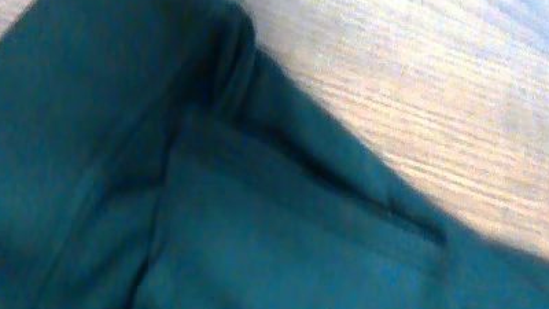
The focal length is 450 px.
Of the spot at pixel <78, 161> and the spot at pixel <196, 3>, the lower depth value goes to the spot at pixel <78, 161>.
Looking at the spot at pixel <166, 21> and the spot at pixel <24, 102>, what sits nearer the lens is the spot at pixel <24, 102>.
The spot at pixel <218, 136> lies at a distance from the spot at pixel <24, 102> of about 8 cm.
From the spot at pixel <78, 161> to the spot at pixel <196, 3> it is 9 cm.
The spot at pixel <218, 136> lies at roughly 21 cm from the camera.
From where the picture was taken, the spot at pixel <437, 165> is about 26 cm away.
